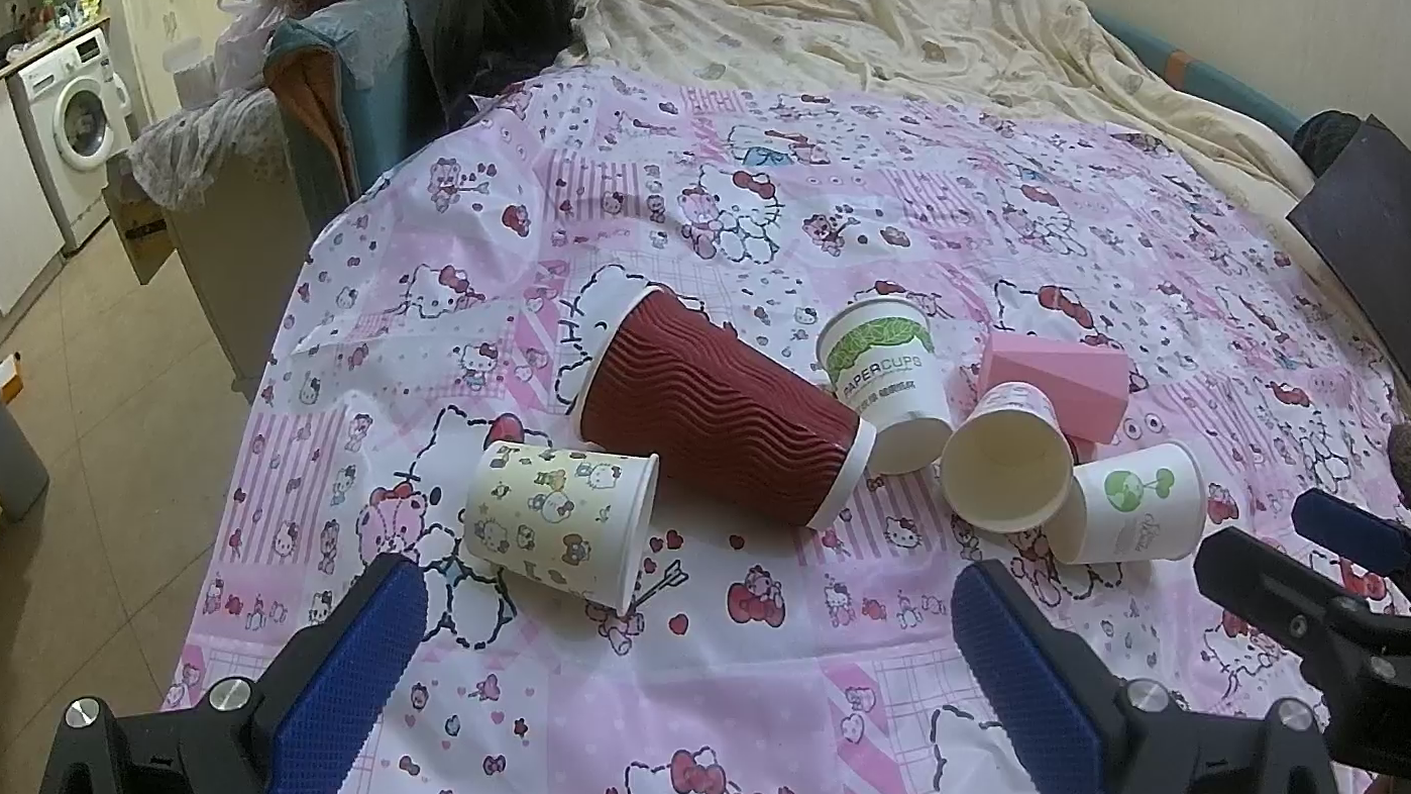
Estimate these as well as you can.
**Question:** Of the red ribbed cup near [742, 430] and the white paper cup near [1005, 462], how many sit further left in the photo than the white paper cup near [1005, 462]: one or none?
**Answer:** One

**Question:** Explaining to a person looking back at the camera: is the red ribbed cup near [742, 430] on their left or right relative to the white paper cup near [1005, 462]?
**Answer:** Right

